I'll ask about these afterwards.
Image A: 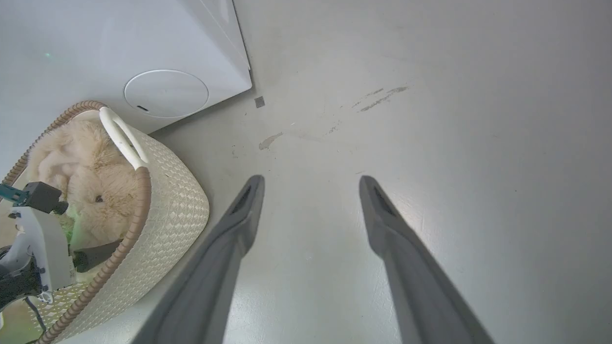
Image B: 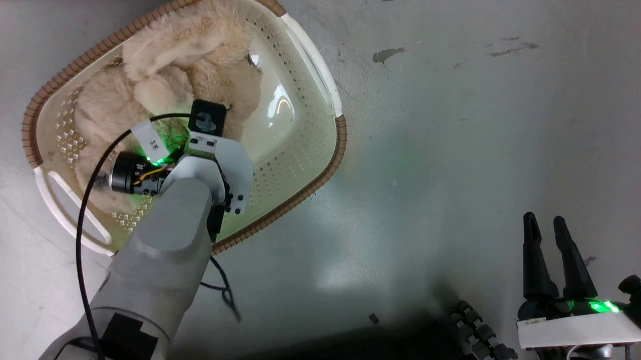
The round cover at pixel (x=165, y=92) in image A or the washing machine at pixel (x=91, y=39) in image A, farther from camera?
The round cover.

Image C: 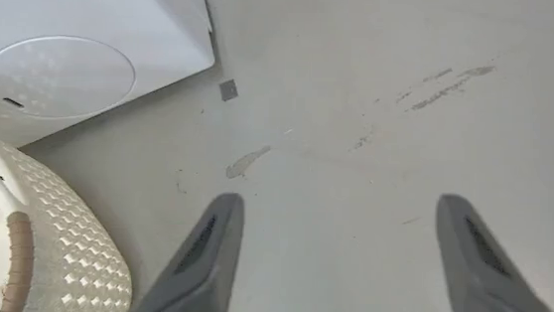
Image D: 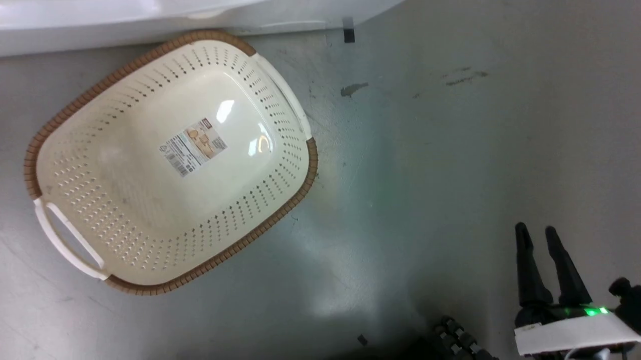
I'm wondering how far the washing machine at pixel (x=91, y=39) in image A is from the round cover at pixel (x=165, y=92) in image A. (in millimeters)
117 millimeters.

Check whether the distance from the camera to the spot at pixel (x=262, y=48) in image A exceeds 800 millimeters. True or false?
False.

